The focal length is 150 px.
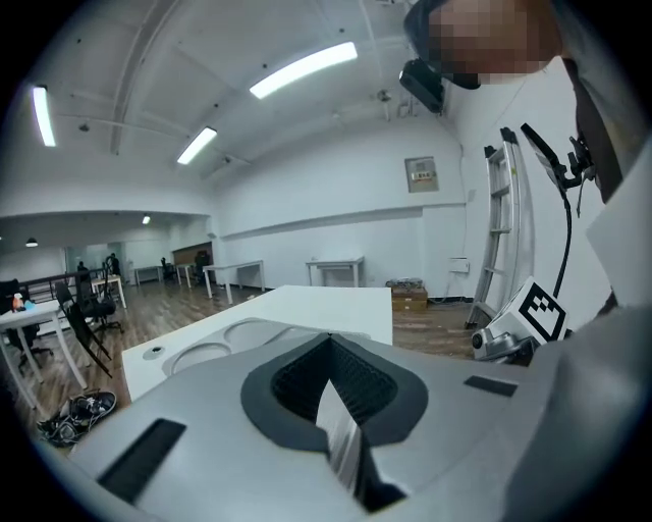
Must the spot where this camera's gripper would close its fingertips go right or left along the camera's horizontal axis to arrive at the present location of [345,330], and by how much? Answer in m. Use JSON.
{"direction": "right", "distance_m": 0.035}

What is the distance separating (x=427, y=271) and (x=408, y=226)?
0.737 meters

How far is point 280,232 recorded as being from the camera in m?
3.066

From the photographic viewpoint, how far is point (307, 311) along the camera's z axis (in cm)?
50.9

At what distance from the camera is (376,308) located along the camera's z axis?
1.580 ft

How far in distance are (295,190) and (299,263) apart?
1.399 metres

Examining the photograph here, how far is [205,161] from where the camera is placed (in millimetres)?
2720

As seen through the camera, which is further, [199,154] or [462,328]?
[199,154]

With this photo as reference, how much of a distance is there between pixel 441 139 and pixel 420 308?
2.582 m

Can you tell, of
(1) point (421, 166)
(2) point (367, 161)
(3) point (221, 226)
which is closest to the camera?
(1) point (421, 166)

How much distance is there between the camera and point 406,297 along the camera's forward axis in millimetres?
2058

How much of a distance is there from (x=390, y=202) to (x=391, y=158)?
0.705 metres

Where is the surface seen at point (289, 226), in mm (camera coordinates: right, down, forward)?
(-764, -617, 2966)

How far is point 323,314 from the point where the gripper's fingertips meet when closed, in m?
0.393

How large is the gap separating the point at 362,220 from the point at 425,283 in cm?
139.7

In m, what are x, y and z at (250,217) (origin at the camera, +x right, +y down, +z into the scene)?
(-1.772, -0.915, 3.219)

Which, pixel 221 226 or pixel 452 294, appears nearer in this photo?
pixel 452 294

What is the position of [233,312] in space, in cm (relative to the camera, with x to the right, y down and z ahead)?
(-35.6, 20.5, 51.0)

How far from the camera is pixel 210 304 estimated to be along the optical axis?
2512 millimetres

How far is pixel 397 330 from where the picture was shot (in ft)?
5.125

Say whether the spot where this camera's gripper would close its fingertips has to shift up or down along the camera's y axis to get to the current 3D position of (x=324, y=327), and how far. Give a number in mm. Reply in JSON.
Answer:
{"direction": "down", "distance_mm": 134}

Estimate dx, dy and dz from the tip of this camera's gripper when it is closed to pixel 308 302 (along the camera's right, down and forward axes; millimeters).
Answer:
(-89, 122, 486)

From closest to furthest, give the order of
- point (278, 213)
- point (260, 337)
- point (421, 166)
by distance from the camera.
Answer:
point (260, 337)
point (421, 166)
point (278, 213)

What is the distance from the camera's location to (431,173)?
1.861 meters

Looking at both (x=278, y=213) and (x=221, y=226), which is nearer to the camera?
(x=278, y=213)

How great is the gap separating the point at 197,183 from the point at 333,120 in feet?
12.157

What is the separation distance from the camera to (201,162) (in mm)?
2709
